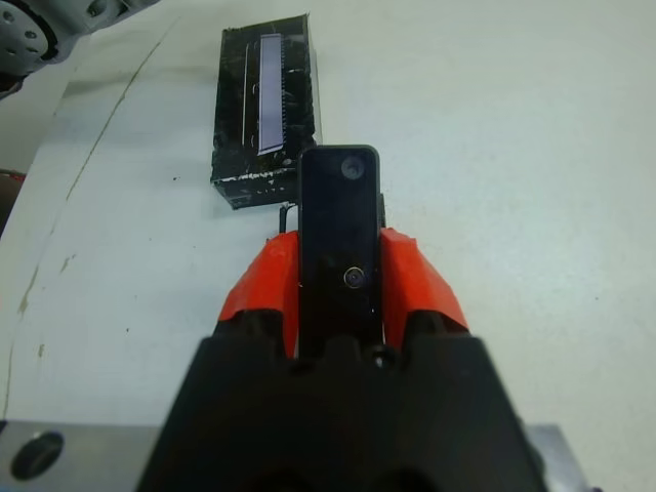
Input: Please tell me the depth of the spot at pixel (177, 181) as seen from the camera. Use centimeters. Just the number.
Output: 18.0
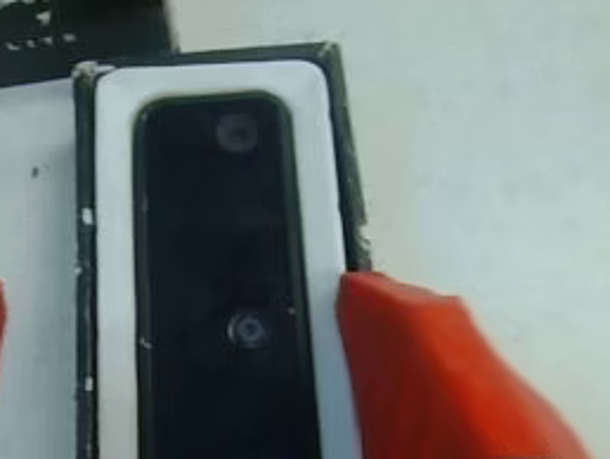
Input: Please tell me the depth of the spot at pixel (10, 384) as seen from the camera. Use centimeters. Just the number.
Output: 13.0
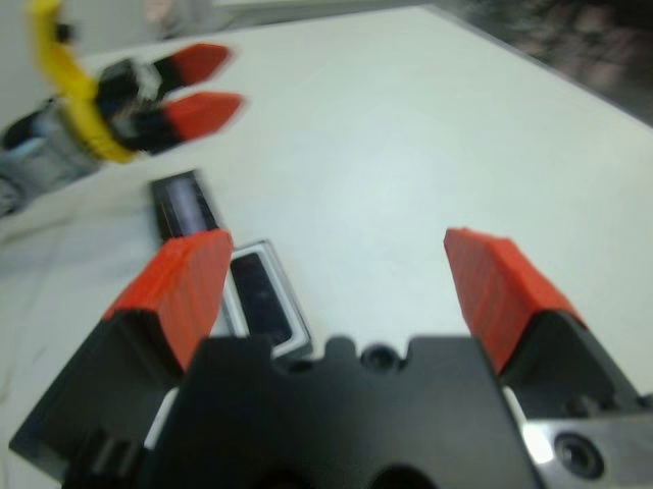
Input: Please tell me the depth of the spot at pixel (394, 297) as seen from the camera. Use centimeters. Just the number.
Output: 24.8
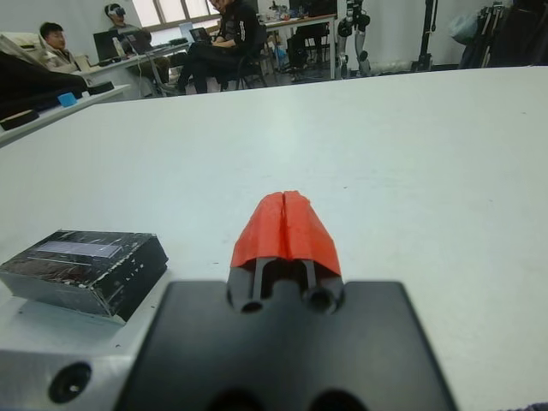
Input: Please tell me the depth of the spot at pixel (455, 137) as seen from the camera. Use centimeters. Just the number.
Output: 28.8
